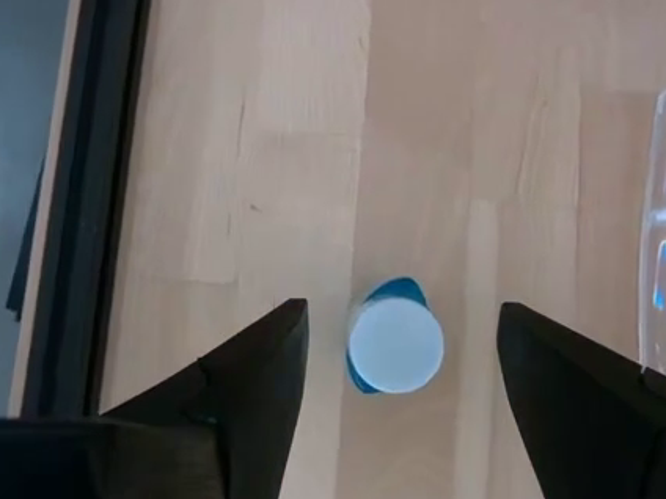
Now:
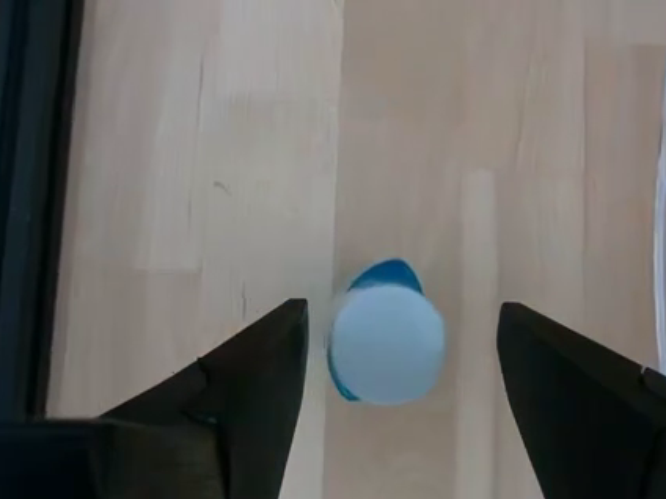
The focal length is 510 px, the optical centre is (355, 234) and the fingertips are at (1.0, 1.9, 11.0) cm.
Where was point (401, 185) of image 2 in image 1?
[413, 211]
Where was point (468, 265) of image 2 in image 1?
[471, 283]
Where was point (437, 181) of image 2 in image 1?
[445, 208]
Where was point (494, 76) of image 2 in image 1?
[498, 119]
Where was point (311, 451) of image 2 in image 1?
[326, 441]
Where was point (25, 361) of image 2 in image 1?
[85, 364]
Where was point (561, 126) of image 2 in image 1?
[558, 163]
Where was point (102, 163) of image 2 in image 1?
[155, 189]
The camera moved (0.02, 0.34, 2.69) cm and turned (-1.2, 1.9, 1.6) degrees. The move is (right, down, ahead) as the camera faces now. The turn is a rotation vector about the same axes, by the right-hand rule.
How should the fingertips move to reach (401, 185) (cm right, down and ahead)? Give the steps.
Same point in image 1: (413, 211)
Lens distortion: small
Without the rotation = (413, 211) rotated by (1.2, -1.9, -1.6) degrees = (395, 199)
Disparity in y = 199 - 185 = 14 px
Pixels from centre = 199 - 234 = -35 px
Depth = (focal length · move down - pixels from centre · move ahead) / disparity = (510 · 0.34 - (-35) · 2.69) / 14 = (173.4 - (-94.15)) / 14 = 267.55 / 14 = 19.1 cm
Right of the camera = (x - centre x) · depth / focal length = (401 - 355) · 19.1 / 510 = 1.7 cm
Down from the camera = (y - centre y) · depth / focal length = (185 - 234) · 19.1 / 510 = -1.8 cm
From the fingertips = (right, down, depth) - fingertips = (1.7, -1.8, 19.1) - (1.0, 1.9, 11.0) = (0.7, -3.7, 8.1) cm
Between the fingers? no
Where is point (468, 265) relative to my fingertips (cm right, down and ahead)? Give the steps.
Same point in image 1: (471, 283)
Lens distortion: small
Without the rotation = (471, 283) rotated by (1.2, -1.9, -1.6) degrees = (454, 269)
Disparity in x = 454 - 468 = -14 px
Pixels from centre = 454 - 355 = 99 px
Depth = (focal length · move right - pixels from centre · move ahead) / disparity = (510 · 0.02 - 99 · 2.69) / (-14) = (10.2 - 266.31) / (-14) = -256.11 / (-14) = 18.3 cm
Right of the camera = (x - centre x) · depth / focal length = (468 - 355) · 18.3 / 510 = 4.1 cm
Down from the camera = (y - centre y) · depth / focal length = (265 - 234) · 18.3 / 510 = 1.1 cm
From the fingertips = (right, down, depth) - fingertips = (4.1, 1.1, 18.3) - (1.0, 1.9, 11.0) = (3.1, -0.8, 7.3) cm
Between the fingers? no
